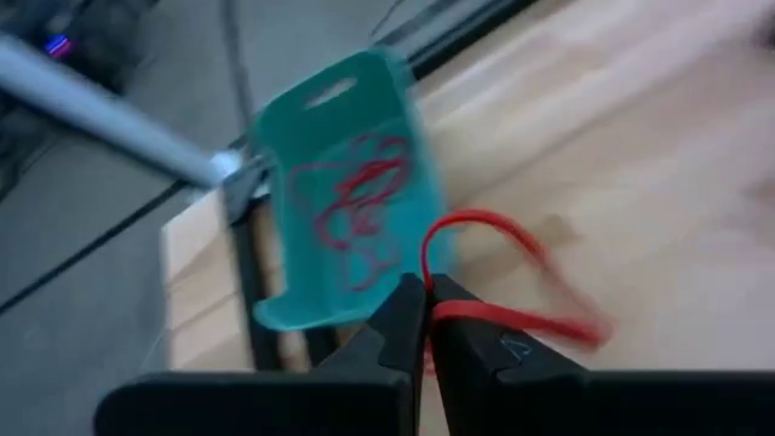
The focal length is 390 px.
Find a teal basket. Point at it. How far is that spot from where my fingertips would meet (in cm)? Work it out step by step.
Where the fingertips would meet: at (427, 290), depth ≈ 11.0 cm
Teal basket: at (348, 103), depth ≈ 35.6 cm
Ahead = object depth − fingertip depth = 35.6 − 11.0 = 24.6 cm
Right of the fingertips ≈ -4.9 cm
Down from the fingertips ≈ -12.6 cm
Straight-line distance = √(ahead² + right² + down²) = √(24.6² + (-4.9)² + (-12.6)²) = 28.1 cm
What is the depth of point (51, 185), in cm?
252.6
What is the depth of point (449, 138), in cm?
34.5
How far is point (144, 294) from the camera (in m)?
1.762
